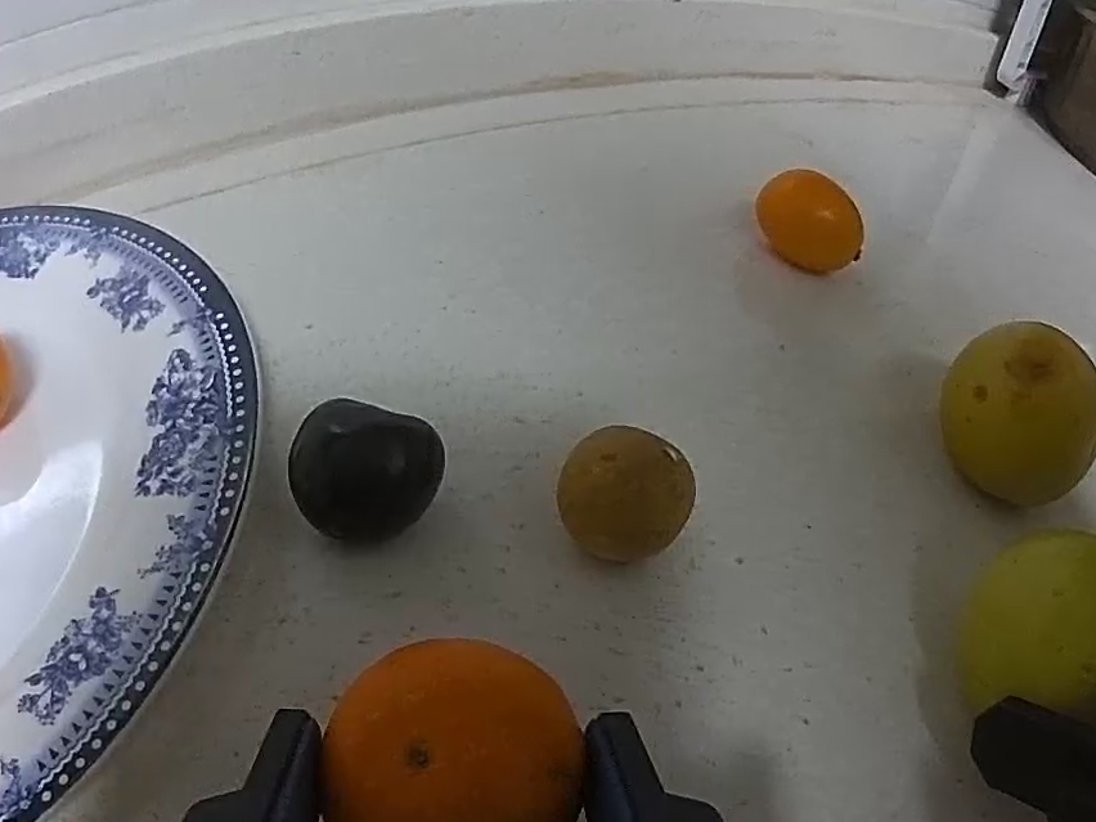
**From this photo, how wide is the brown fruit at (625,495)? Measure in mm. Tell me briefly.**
Edge to edge, the brown fruit at (625,495) spans 28 mm.

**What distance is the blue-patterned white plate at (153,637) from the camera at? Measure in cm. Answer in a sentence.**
The camera sees the blue-patterned white plate at (153,637) at a depth of 13.6 cm.

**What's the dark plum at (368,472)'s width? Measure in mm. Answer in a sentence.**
Side to side, the width of the dark plum at (368,472) is about 30 mm.

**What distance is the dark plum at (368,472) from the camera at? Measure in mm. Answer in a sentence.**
Along the camera's viewing axis, the dark plum at (368,472) is 151 mm out.

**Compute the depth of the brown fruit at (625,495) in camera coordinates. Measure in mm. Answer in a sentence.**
From where the picture was taken, the brown fruit at (625,495) is about 150 mm away.

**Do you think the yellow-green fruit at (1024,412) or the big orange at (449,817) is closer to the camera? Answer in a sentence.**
Of the big orange at (449,817) and the yellow-green fruit at (1024,412), the one nearer the lens is the big orange.

